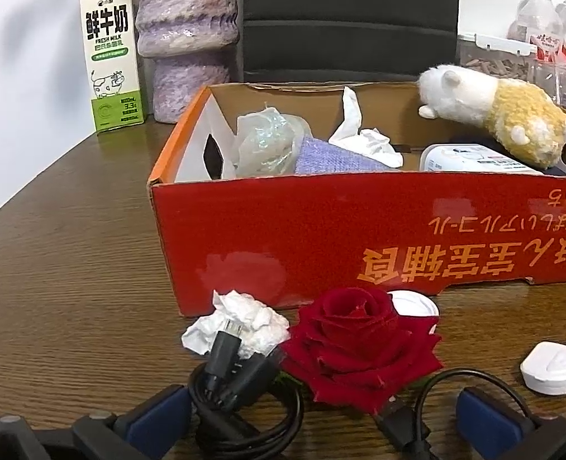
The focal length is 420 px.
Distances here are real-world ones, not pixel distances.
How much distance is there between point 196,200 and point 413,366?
105 mm

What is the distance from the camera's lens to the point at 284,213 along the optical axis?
172 mm

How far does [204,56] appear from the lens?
494 mm

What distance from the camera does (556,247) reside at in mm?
192

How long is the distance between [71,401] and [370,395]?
0.13m

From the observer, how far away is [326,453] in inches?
5.26

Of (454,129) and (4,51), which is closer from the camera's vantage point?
(454,129)

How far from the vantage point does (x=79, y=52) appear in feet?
1.94

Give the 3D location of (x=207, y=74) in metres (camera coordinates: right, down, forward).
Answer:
(-0.100, -0.203, 0.510)

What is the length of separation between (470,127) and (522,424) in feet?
1.09

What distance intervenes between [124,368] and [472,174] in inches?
6.98

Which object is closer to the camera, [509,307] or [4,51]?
[509,307]

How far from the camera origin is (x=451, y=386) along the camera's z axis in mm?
154

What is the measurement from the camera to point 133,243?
271 millimetres

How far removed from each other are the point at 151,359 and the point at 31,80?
2.214ft

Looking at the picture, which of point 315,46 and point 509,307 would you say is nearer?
point 509,307

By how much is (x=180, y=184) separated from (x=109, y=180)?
254 millimetres

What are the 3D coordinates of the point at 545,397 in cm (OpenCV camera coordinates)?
(11.2, 6.9, 14.2)

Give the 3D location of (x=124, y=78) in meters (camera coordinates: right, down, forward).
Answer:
(-0.219, -0.213, 0.523)

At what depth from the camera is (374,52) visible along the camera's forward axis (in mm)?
468

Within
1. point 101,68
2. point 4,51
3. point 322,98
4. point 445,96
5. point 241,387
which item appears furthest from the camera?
point 4,51

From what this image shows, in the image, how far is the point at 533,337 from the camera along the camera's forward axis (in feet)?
0.57

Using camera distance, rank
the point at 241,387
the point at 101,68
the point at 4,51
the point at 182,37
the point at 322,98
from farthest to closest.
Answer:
the point at 4,51
the point at 101,68
the point at 182,37
the point at 322,98
the point at 241,387
